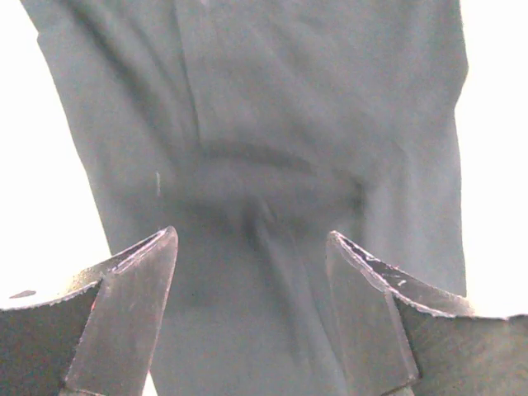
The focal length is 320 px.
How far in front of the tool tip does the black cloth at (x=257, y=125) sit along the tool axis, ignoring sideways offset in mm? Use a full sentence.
In the gripper's forward direction, the gap from the tips to the black cloth measures 99 mm.
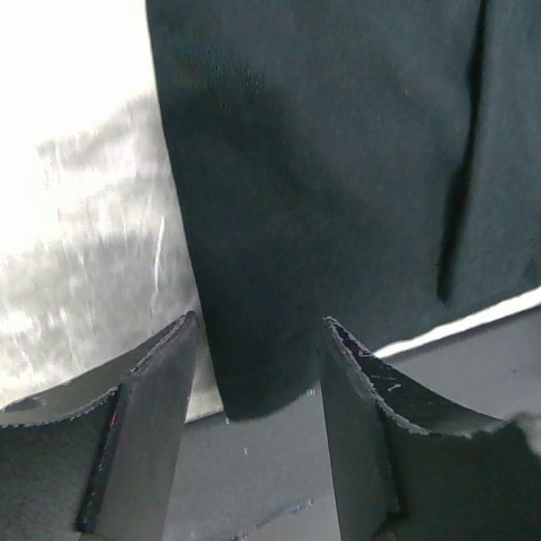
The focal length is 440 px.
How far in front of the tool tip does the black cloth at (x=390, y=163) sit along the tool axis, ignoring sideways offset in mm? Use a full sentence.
In the gripper's forward direction, the gap from the tips to the black cloth at (x=390, y=163) measures 58 mm.
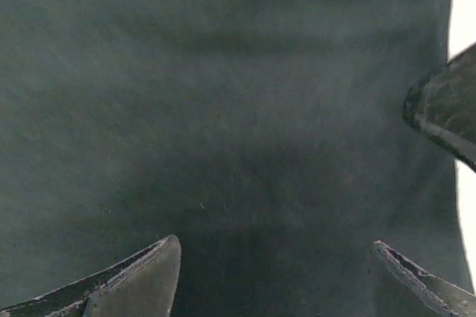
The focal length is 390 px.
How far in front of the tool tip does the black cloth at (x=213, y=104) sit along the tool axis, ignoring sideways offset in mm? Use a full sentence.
In the gripper's forward direction, the gap from the tips to the black cloth measures 65 mm.
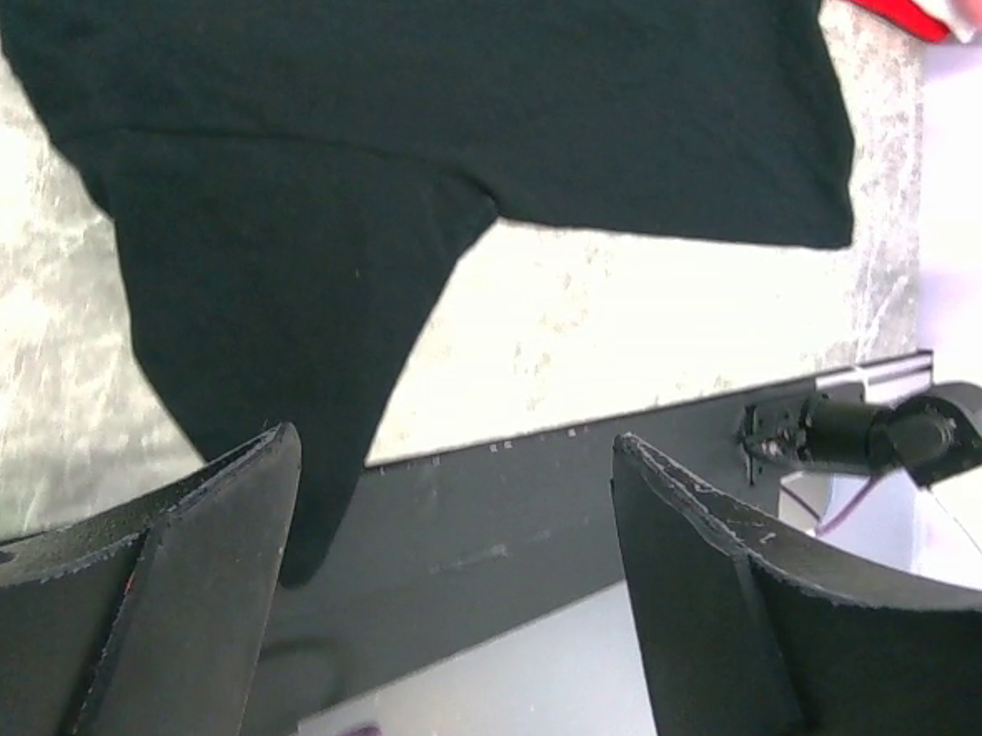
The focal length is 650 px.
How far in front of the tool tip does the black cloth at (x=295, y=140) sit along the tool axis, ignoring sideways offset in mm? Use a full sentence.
In the gripper's forward direction, the gap from the tips to the black cloth at (x=295, y=140) measures 193 mm.
